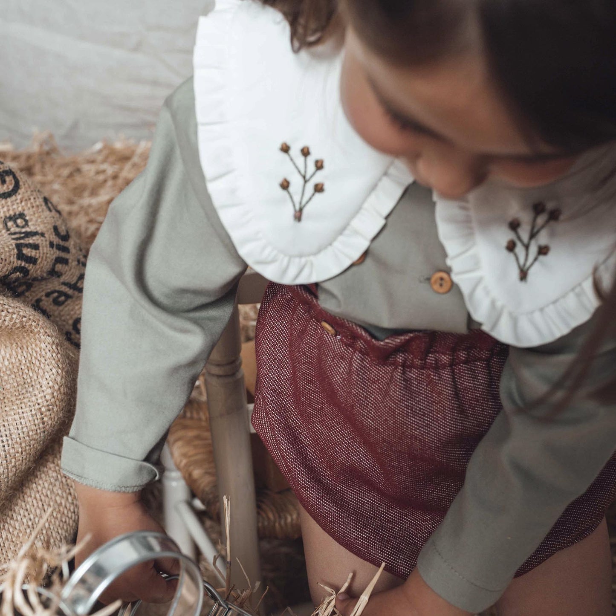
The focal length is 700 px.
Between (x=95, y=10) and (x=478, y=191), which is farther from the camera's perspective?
(x=95, y=10)

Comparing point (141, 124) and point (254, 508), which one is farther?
point (141, 124)

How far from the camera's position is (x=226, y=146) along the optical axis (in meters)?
0.45

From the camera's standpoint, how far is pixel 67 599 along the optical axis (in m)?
0.33

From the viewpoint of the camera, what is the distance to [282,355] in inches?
23.8

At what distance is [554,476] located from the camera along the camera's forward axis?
50cm

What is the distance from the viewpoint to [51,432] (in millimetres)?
616

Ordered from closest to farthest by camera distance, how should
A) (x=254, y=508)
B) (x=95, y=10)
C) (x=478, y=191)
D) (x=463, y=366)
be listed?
(x=478, y=191), (x=463, y=366), (x=254, y=508), (x=95, y=10)

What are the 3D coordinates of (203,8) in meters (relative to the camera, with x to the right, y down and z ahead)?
(-0.19, -0.56, 1.30)

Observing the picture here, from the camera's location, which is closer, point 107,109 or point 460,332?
point 460,332

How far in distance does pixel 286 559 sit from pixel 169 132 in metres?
0.71

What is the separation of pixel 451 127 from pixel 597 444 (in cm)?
27

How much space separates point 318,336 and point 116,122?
1002 mm

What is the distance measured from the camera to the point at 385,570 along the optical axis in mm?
612

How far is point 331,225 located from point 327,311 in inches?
3.6

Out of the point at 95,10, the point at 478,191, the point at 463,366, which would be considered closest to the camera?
the point at 478,191

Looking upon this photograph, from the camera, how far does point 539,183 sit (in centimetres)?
38

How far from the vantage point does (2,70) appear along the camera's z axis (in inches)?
52.3

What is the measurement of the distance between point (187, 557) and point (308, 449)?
277 millimetres

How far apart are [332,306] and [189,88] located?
0.59 ft

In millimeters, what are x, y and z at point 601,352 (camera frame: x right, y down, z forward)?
(195, 30, 467)

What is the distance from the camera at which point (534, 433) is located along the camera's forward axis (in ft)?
1.60

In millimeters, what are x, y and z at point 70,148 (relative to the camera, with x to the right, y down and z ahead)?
(-473, -318, 1398)
